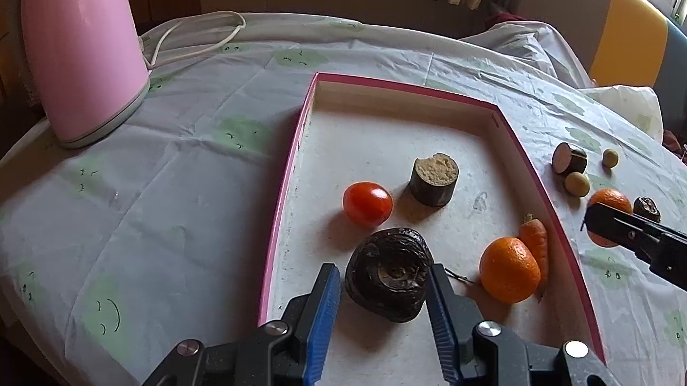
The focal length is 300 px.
Let's figure out how wide the dark cut chunk at (433, 181) is. In millimeters, please.
Answer: 31 millimetres.
If you measured from the camera, would the carrot at (537, 242) or the dark round fruit at (389, 281) be closer?
Answer: The dark round fruit.
how far is the dark round fruit at (389, 281) from the tomato at (368, 204) in real life
In millimeters, please.
Answer: 50 millimetres.
Distance from the dark cut chunk at (433, 181) to the carrot at (537, 242) in millimeters?
Answer: 87 millimetres.
What's the camera depth reading for the dark cut chunk at (433, 181) in millimeters?
Answer: 199 millimetres.
